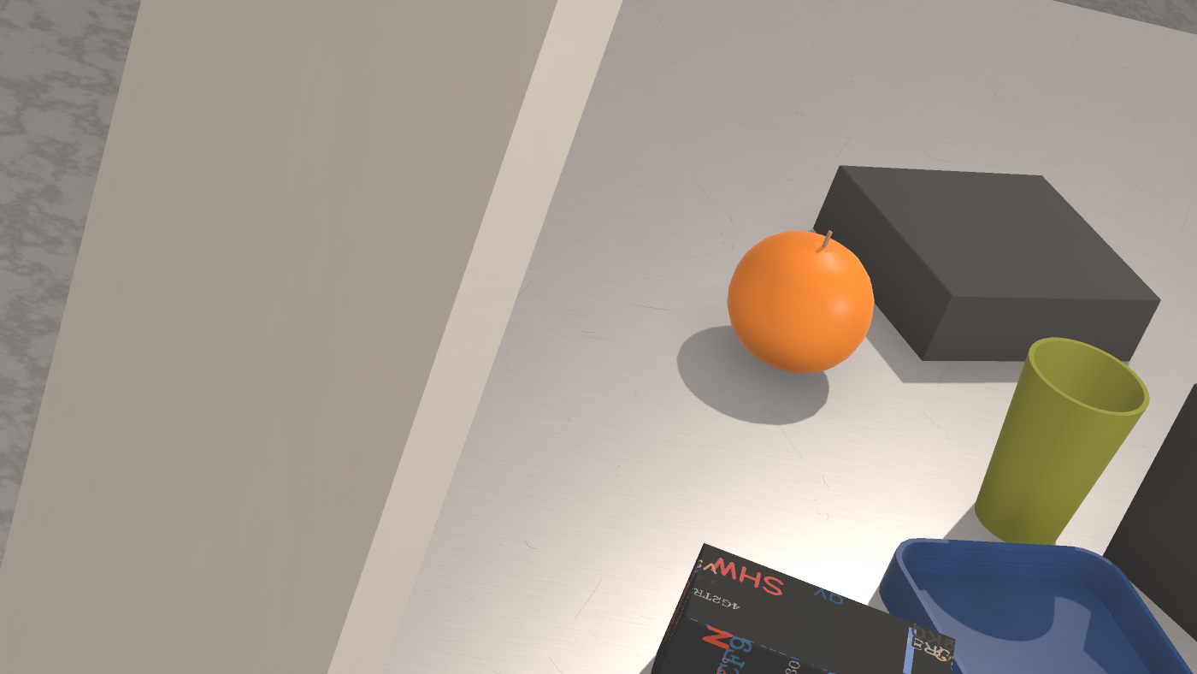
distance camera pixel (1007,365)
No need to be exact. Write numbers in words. One hundred fifty-seven centimetres
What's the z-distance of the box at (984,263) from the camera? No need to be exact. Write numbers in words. One hundred fifty-six centimetres
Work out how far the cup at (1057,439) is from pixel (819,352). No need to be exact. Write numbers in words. Fifteen centimetres
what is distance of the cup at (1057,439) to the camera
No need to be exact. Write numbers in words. One hundred thirty-six centimetres
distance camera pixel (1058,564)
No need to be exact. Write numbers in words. One hundred thirty-seven centimetres
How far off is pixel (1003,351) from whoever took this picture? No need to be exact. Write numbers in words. One hundred fifty-six centimetres
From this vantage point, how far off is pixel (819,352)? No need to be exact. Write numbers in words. One hundred forty-four centimetres
